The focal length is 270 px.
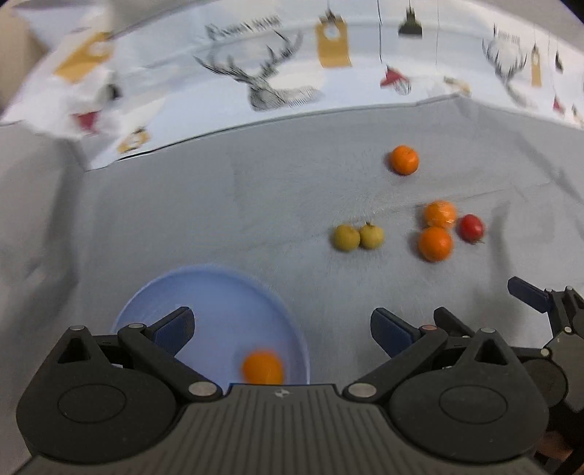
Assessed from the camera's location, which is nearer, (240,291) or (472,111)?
(240,291)

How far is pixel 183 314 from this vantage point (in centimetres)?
13.0

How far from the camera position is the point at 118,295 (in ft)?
0.885

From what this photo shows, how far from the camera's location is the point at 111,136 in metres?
0.388

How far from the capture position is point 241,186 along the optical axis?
0.327 metres

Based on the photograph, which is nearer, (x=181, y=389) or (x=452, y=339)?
(x=181, y=389)

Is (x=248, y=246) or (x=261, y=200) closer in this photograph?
(x=248, y=246)

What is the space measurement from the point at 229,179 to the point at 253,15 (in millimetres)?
309

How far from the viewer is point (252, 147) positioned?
35.7 cm

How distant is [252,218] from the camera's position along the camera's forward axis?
305 mm

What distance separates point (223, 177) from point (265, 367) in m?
0.236

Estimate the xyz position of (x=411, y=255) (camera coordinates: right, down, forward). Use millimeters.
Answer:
(135, 12, 269)

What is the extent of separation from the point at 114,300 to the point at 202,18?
45.6 cm

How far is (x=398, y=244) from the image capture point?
276mm

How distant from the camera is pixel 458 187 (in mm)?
301

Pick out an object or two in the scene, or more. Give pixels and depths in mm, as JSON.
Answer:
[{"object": "light blue plate", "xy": [153, 307], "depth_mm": 246}, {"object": "orange", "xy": [263, 367], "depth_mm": 203}]

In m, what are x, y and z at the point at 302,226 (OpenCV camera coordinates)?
(0.018, -0.019, 0.296)

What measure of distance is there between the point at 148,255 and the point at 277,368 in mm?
198
